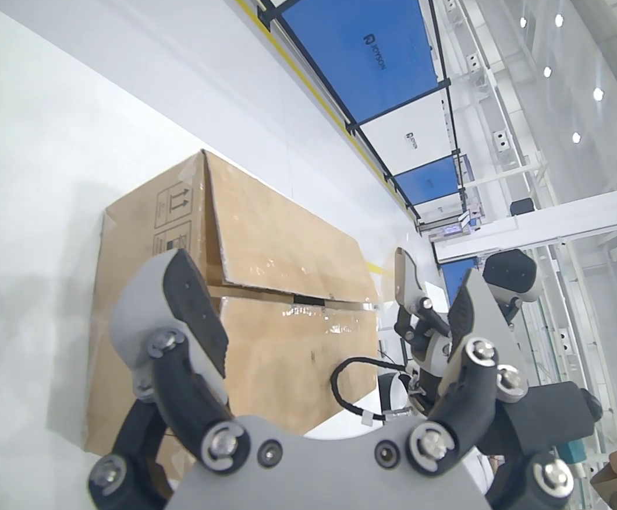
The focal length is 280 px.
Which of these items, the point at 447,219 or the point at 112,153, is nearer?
the point at 112,153

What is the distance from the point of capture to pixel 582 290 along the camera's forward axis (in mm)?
5203

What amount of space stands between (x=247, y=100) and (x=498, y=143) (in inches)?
216.71

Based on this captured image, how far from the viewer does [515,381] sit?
0.07 metres

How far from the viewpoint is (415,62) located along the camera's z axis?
2422mm

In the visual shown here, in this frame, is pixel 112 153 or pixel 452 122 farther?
pixel 452 122

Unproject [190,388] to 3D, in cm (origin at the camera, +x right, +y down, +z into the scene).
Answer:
(-3.0, 3.3, 7.0)

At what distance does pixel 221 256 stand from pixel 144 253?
86 millimetres

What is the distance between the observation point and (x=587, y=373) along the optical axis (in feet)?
15.80

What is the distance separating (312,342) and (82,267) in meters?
0.24

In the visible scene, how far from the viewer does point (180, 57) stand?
1278 millimetres

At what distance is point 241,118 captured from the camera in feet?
5.17

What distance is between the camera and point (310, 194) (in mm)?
2107

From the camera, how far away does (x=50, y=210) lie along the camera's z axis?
26.6 centimetres

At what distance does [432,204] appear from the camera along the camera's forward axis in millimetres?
5309

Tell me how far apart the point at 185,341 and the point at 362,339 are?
0.35 metres

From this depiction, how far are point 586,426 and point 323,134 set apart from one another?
2712mm

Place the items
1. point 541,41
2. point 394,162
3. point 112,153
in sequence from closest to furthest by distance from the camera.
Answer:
point 112,153
point 394,162
point 541,41

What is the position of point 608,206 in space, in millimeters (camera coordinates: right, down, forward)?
(5780, -945, 4651)

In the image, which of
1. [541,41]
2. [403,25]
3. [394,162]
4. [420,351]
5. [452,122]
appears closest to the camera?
[420,351]

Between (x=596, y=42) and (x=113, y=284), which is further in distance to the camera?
(x=596, y=42)

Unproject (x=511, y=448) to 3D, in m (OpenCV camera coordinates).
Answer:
(0.053, 0.051, 0.066)

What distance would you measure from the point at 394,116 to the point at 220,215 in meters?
3.39
